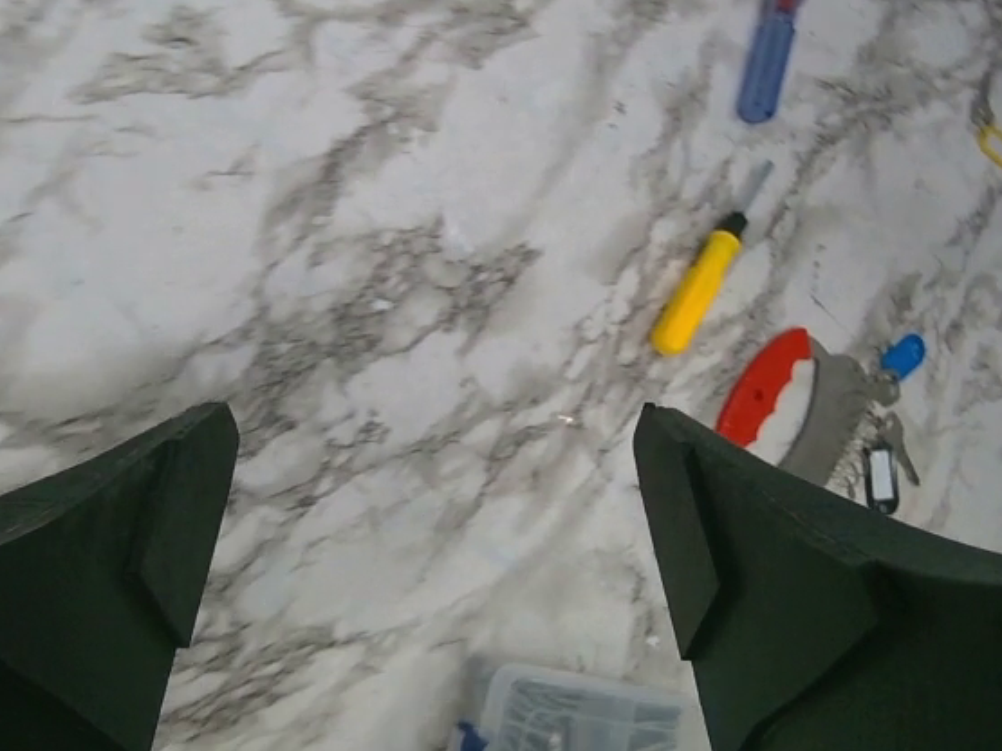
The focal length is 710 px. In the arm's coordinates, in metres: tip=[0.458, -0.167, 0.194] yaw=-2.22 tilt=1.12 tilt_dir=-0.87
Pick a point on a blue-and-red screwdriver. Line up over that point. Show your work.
Blue-and-red screwdriver: pixel (771, 46)
Spot straight below the gripper: (292, 450)
Gap right in the image ~ 0.277 m
Gap up in the image ~ 0.249 m
Image right, in the arm's axes = (cos(yaw), sin(yaw)) = (cos(-2.22), sin(-2.22)) = (-0.605, -0.797)
Image up, in the arm's axes = (-sin(yaw), cos(yaw)) = (0.797, -0.605)
Move = gap right * image right + gap up * image up = 0.277 * (-0.605, -0.797) + 0.249 * (0.797, -0.605) = (0.031, -0.371) m
New position = tip + move = (0.458, -0.167) + (0.031, -0.371) = (0.489, -0.538) m
Distance to move = sqrt(0.031**2 + (-0.371)**2) = 0.372 m
Lined up before the move (within 0.02 m)? 0.372 >= 0.02, so no
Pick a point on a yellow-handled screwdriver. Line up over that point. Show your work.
Yellow-handled screwdriver: pixel (679, 324)
Spot straight below the gripper: (292, 450)
Gap right in the image ~ 0.199 m
Gap up in the image ~ 0.068 m
Image right, in the arm's axes = (cos(yaw), sin(yaw)) = (cos(-2.22), sin(-2.22)) = (-0.605, -0.797)
Image up, in the arm's axes = (-sin(yaw), cos(yaw)) = (0.797, -0.605)
Move = gap right * image right + gap up * image up = 0.199 * (-0.605, -0.797) + 0.068 * (0.797, -0.605) = (-0.066, -0.200) m
New position = tip + move = (0.458, -0.167) + (-0.066, -0.200) = (0.392, -0.367) m
Distance to move = sqrt((-0.066)**2 + (-0.200)**2) = 0.211 m
Lined up before the move (within 0.02 m)? 0.211 >= 0.02, so no
